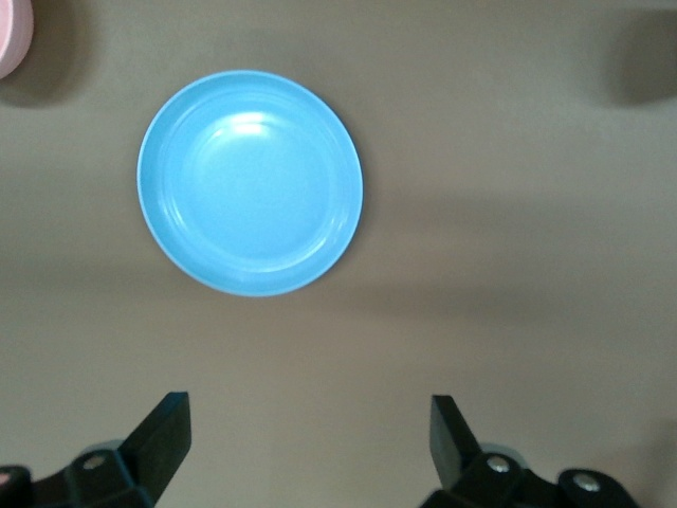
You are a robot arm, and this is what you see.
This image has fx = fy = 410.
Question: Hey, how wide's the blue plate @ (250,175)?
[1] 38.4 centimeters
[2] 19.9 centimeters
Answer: [2]

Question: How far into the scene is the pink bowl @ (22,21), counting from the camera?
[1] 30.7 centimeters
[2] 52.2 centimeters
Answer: [1]

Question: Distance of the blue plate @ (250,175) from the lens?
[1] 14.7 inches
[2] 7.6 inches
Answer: [1]

